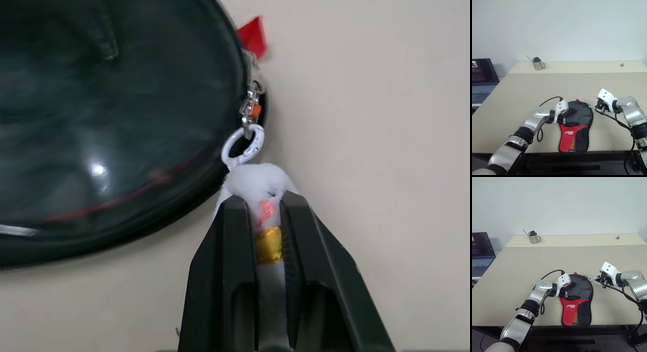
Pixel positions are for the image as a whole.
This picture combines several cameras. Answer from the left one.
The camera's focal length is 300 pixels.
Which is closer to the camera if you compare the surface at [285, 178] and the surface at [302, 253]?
the surface at [302, 253]
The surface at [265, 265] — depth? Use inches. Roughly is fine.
3 in
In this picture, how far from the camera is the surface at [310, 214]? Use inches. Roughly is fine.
3 in
